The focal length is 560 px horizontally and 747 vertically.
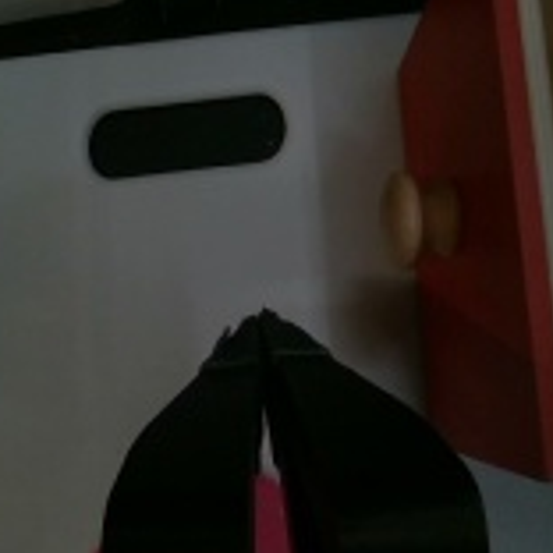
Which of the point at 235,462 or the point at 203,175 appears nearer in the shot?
the point at 235,462

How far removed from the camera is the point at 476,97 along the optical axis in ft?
0.539

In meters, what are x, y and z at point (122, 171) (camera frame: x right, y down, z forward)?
(-0.066, -0.034, 0.234)

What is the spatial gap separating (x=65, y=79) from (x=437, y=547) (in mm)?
218

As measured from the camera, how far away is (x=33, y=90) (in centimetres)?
23.4

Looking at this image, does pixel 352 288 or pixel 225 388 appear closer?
pixel 225 388

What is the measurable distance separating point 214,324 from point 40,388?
74 mm

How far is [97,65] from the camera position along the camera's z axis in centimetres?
23.8

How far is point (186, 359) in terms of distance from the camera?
8.92 inches

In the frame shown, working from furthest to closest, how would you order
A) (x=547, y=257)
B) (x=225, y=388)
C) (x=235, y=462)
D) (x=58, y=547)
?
(x=58, y=547), (x=547, y=257), (x=225, y=388), (x=235, y=462)

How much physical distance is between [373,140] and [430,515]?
0.185 meters

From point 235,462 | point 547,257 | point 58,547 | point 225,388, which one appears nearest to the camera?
point 235,462

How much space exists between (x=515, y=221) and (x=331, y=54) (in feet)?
0.409

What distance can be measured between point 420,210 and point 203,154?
0.322ft

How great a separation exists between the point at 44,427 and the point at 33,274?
48 millimetres

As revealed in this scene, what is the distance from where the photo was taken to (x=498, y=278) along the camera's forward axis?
0.517ft

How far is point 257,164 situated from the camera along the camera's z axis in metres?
0.238

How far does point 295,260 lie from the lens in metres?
0.235

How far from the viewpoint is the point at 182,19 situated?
0.796 ft

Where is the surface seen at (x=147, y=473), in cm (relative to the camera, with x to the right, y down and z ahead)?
(-1.9, 2.1, 7.8)

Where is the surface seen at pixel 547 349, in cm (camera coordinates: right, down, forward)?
(6.6, 1.3, 14.0)

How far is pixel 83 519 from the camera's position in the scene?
216 mm

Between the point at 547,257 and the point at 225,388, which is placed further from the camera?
the point at 547,257
